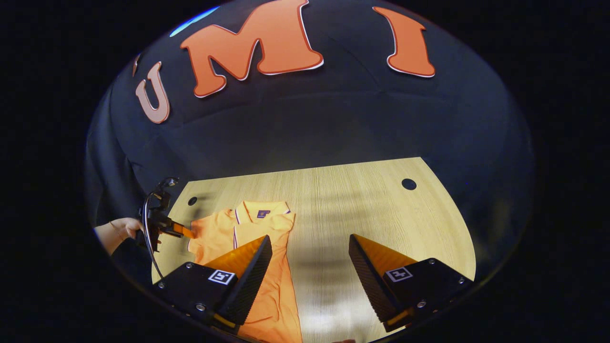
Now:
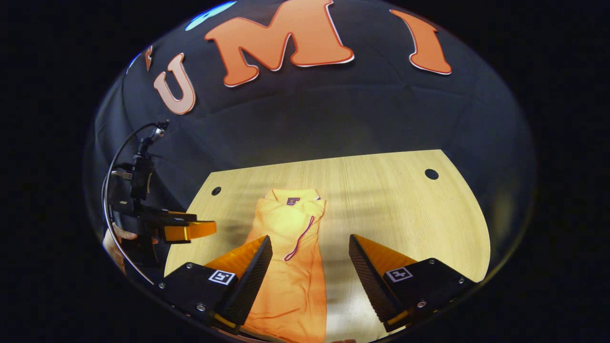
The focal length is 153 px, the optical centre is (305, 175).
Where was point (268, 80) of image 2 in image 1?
[237, 90]
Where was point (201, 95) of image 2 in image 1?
[175, 105]
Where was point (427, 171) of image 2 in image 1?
[404, 181]
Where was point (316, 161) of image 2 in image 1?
[288, 171]
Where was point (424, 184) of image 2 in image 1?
[400, 195]
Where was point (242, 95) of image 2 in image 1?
[213, 105]
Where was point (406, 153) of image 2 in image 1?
[383, 162]
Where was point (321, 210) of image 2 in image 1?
[290, 224]
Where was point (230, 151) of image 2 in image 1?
[205, 160]
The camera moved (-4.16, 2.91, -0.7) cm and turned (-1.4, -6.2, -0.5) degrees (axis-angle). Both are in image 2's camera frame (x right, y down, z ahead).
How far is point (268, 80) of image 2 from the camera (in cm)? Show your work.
In image 1: (237, 90)
Lens distortion: too large to triangulate
Depth ≈ 33.2 cm
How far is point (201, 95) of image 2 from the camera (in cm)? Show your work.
In image 1: (175, 105)
Lens distortion: too large to triangulate
Depth ≈ 35.8 cm
